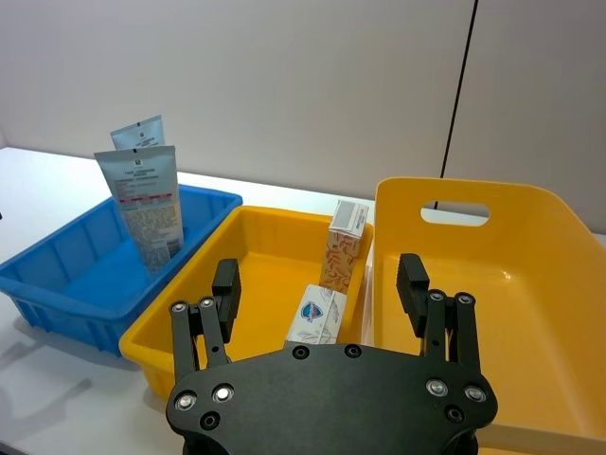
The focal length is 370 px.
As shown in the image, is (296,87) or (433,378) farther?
(296,87)

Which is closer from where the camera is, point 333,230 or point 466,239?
point 333,230

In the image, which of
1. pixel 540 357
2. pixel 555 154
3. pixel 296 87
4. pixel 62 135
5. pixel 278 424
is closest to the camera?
pixel 278 424

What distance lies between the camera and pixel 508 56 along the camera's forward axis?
442 millimetres

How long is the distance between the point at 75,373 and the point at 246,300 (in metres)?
0.183

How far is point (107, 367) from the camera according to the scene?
367 mm

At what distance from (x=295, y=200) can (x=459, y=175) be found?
0.848 feet

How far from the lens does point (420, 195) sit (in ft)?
1.376

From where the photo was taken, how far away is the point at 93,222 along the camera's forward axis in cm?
48.5

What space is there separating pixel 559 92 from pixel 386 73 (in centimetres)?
20.9

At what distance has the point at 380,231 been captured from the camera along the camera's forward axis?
0.450 m

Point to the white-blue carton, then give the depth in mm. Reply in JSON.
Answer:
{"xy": [318, 317], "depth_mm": 272}

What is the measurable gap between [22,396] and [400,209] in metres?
0.425

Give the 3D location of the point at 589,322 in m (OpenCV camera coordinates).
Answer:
(0.247, 0.084, 0.320)

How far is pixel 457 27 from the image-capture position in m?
0.446

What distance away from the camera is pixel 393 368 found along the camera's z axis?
11.8cm

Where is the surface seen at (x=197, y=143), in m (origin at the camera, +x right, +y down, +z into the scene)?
(-0.196, -0.151, 0.678)

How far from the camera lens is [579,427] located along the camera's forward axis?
0.301 meters
